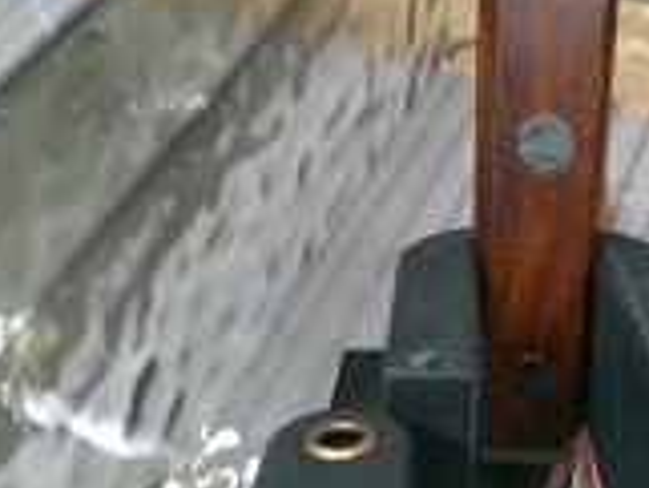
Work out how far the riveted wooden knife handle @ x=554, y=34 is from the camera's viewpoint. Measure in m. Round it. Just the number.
0.08
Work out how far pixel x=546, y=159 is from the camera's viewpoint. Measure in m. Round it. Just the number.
0.08
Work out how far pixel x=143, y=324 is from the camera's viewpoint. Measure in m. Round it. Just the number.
0.17
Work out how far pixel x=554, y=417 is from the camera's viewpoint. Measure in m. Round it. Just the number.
0.09
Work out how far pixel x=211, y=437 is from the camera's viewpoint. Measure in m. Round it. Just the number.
0.21
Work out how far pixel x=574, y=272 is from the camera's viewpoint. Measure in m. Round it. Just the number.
0.09
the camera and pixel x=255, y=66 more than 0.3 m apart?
No.
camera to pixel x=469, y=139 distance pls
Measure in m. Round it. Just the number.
0.26
